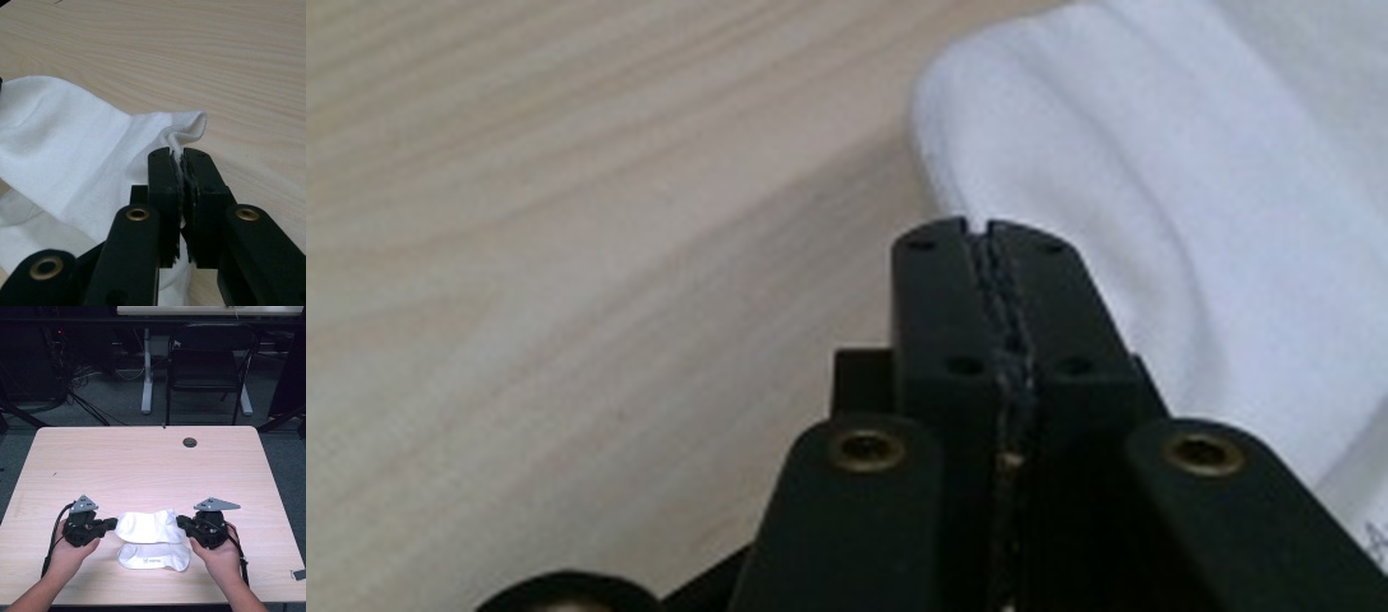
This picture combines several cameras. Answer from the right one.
Could you tell me how far apart point (x=549, y=10) and the sock at (x=1324, y=103) really are (mm)? Tell me briefly.
=> ~160 mm
Compute the depth of the sock at (x=1324, y=103) in camera coordinates. Use mm. Tell me briefly.
=> It's about 166 mm away.
Distance of point (x=1311, y=15) from camera < 300 mm?
=> yes
Which one is closer to the lens, point (x=435, y=442) or point (x=549, y=10), in this image? Tell me briefly.
=> Should be point (x=435, y=442).
